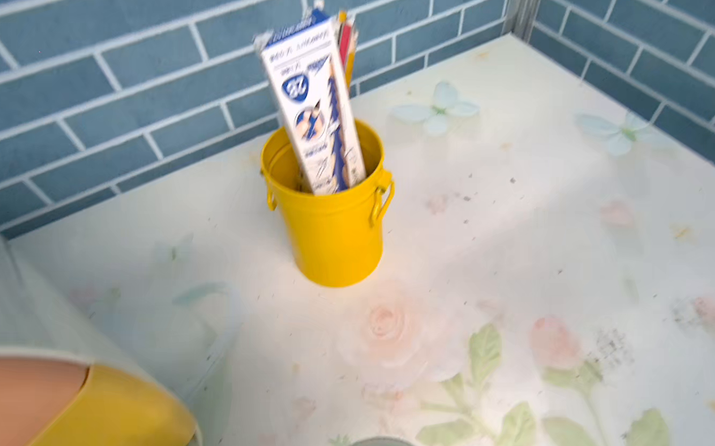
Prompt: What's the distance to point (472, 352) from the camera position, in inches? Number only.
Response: 11.8

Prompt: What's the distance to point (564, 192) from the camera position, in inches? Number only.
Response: 15.9

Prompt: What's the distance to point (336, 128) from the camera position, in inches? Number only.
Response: 10.9

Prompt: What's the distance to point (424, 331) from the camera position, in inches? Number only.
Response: 12.3

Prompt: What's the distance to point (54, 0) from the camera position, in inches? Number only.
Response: 13.9

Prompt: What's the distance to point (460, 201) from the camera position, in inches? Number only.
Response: 15.9

